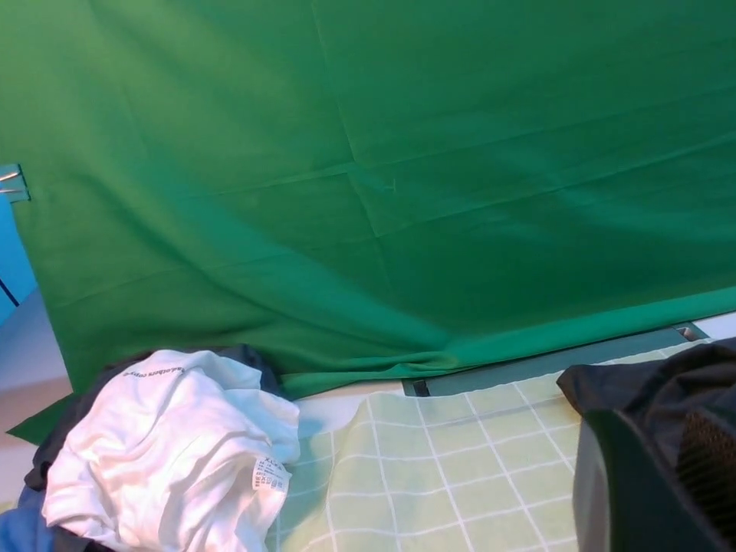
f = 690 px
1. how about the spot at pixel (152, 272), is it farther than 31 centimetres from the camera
yes
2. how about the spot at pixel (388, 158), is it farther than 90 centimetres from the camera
no
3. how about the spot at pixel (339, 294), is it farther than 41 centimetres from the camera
yes
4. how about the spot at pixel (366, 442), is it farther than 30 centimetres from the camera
yes
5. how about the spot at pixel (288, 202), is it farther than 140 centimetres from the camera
no
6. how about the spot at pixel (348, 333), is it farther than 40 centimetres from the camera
yes
